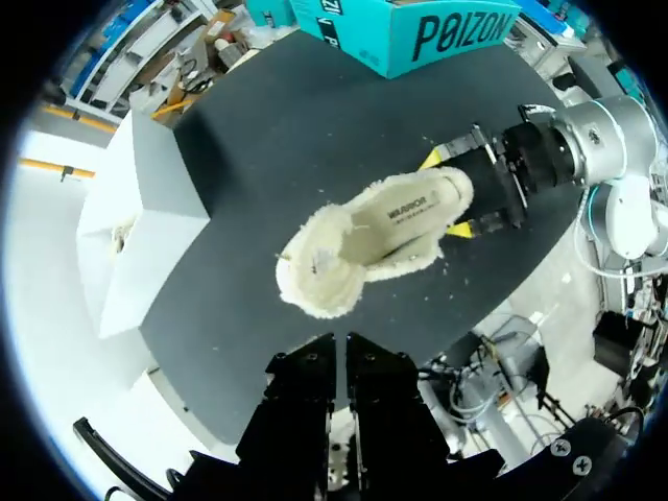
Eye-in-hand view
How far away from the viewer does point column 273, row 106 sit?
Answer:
30.0 centimetres
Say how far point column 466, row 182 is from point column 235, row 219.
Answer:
32.9 centimetres
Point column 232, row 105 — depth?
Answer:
31.1 centimetres
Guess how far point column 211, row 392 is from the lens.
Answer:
33.7 centimetres
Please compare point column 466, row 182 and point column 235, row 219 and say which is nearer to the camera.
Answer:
point column 466, row 182
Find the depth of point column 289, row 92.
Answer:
29.5 centimetres
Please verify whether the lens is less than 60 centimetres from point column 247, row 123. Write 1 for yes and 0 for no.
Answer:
1
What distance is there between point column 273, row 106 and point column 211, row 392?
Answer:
56.3 centimetres
